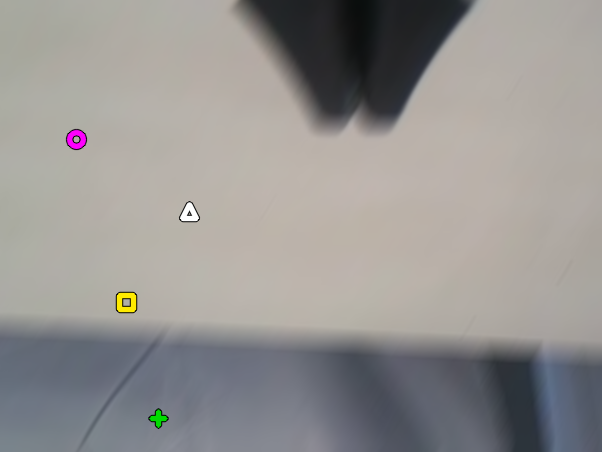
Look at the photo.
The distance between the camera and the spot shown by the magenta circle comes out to 46.0 centimetres.
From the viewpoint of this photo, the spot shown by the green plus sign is 80.3 centimetres away.
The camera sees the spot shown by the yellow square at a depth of 64.4 centimetres.
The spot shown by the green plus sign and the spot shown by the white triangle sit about 36.4 centimetres from each other.
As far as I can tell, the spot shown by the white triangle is 51.9 centimetres from the camera.
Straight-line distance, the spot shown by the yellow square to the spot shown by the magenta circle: 21.7 centimetres.
